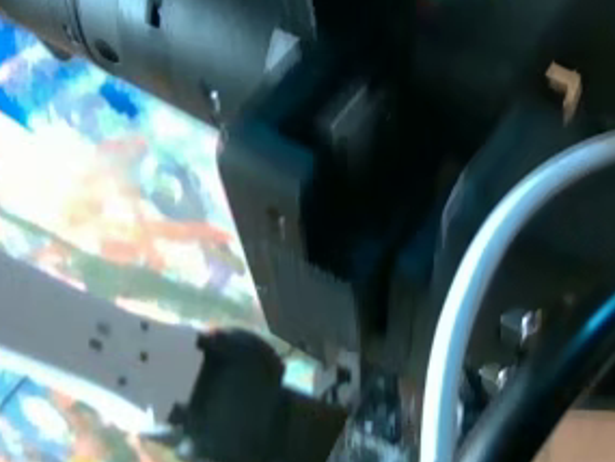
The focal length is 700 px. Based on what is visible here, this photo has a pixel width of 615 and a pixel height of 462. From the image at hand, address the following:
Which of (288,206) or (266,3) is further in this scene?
(266,3)

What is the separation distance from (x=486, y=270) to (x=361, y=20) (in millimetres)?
42

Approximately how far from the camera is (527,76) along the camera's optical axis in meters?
0.091

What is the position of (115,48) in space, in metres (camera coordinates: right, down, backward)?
(-0.035, -0.034, -0.135)

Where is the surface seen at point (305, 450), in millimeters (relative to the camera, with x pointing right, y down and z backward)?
(1, 156, -517)

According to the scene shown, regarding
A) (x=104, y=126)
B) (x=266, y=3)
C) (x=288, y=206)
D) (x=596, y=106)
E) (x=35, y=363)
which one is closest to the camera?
(x=288, y=206)

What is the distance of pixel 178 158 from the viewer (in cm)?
111.2

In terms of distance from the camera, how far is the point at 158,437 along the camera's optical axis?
1.509 feet

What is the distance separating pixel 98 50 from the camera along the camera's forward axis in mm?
139

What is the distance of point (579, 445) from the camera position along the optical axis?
0.369m

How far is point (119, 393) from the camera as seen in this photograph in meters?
0.439

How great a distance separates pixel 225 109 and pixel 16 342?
1.085 ft

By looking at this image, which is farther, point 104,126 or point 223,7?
point 104,126

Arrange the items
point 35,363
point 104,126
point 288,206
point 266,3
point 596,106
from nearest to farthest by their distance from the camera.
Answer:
1. point 288,206
2. point 266,3
3. point 596,106
4. point 35,363
5. point 104,126

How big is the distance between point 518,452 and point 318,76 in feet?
0.176

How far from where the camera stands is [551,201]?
80 mm

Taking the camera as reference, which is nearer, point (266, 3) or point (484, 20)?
point (484, 20)

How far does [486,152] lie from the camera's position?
83mm

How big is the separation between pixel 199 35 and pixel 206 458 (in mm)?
394

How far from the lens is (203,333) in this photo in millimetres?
493

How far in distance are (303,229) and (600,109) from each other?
3.25 inches

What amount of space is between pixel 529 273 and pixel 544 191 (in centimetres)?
1.0

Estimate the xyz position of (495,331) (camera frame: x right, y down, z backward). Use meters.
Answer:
(0.026, 0.014, -0.095)
